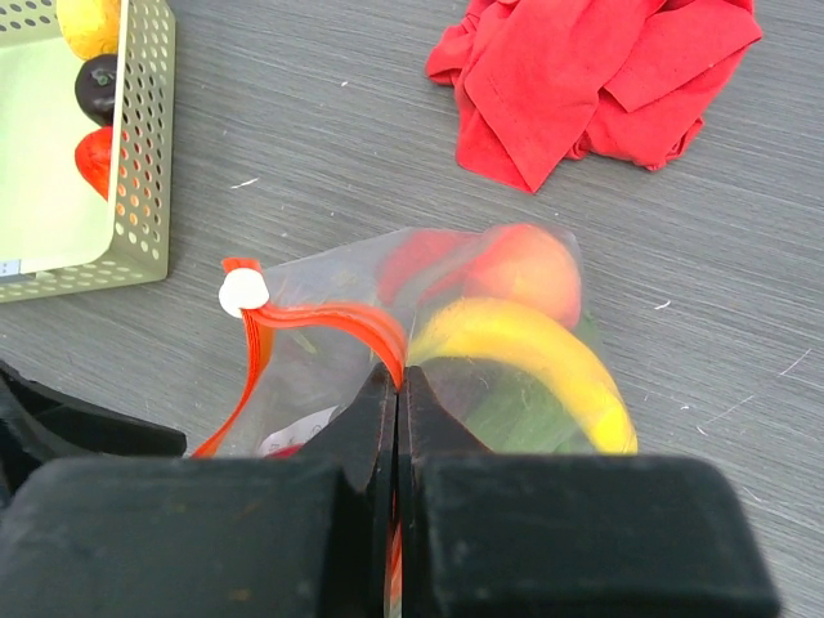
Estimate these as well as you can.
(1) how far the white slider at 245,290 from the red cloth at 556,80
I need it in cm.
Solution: 27.3 cm.
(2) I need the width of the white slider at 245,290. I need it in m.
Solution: 0.016 m.
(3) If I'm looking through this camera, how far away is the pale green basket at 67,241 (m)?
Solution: 0.427 m.
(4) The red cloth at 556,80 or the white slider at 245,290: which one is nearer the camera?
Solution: The white slider.
